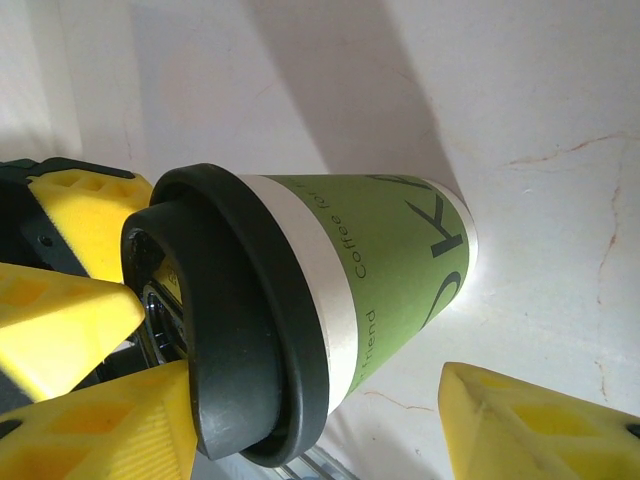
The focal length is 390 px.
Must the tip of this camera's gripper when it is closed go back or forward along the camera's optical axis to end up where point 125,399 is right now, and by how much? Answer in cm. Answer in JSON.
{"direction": "back", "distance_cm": 2.2}

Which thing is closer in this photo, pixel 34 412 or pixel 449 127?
pixel 34 412

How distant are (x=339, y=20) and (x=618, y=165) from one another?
143 millimetres

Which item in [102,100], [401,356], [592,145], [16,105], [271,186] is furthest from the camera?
[16,105]

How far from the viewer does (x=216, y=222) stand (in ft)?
0.315

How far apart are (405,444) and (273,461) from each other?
151mm

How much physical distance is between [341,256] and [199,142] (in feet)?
0.864

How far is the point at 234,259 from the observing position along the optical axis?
3.59 inches

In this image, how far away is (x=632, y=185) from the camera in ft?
0.420

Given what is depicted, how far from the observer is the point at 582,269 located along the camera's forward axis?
0.143 meters

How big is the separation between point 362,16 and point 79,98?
52.5 cm

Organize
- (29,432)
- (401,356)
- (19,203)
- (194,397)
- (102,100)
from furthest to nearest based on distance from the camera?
(102,100) > (401,356) > (19,203) > (194,397) > (29,432)

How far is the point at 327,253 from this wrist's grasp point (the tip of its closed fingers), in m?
0.031

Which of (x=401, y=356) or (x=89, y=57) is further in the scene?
(x=89, y=57)

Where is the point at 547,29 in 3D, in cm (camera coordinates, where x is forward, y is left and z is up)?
(13.6, -8.0, 7.4)

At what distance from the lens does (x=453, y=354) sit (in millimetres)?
191

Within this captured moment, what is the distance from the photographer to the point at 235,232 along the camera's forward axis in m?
0.092

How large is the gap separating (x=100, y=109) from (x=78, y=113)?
110 mm

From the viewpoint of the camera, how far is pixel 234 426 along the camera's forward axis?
90 mm

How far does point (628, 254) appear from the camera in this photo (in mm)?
132

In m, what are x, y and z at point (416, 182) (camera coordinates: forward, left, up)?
(0.164, -0.041, 0.024)

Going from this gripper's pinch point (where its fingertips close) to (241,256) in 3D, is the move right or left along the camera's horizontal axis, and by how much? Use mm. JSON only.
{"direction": "left", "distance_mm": 19}

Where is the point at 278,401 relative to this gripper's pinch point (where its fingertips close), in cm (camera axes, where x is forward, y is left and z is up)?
(0.0, 1.1, -0.5)

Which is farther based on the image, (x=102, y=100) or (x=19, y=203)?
(x=102, y=100)

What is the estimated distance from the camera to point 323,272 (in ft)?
0.320

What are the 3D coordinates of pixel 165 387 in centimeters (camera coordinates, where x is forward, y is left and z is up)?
(7.6, 3.0, -2.9)

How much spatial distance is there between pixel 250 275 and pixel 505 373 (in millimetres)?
139
